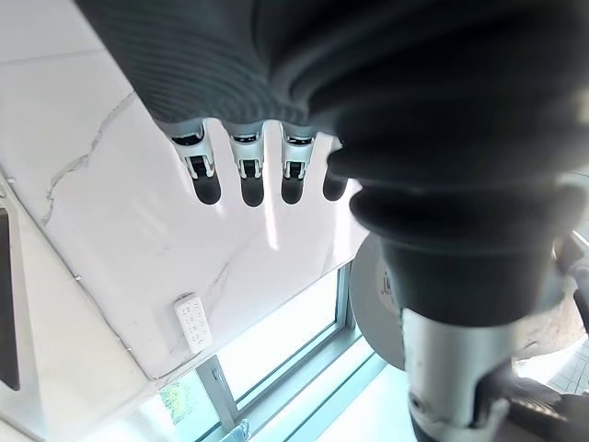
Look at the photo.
**Question:** From the camera, how far is the spot at (205, 279)? Round it. Say it as you would aloud.
**Answer:** Seventy-five centimetres.

**Question:** In this picture, how far from the camera is the spot at (78, 402)? Round it. Say it as you would aloud.
**Answer:** Fifty-four centimetres.

**Question:** Is the spot at (509, 341) nearer to the camera than the spot at (543, 398), or the other way round?
**Answer:** The spot at (509, 341).

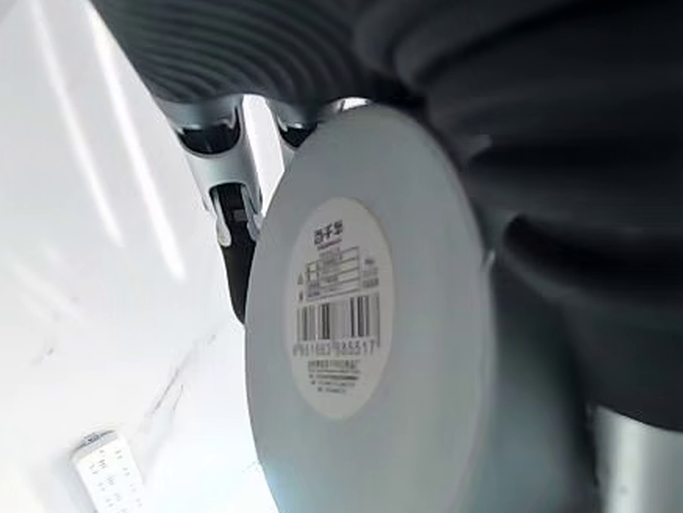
**Question:** From the camera, how far is the spot at (546, 274)? Round it. Say it as you would aloud.
**Answer:** Six centimetres.

**Question:** In this picture, how far from the camera is the spot at (157, 312)? Round it. Say it as you would aloud.
**Answer:** Sixty-eight centimetres.

**Question:** Is the spot at (236, 161) nearer to the camera than the spot at (122, 243), or the other way round?
**Answer:** The spot at (236, 161).

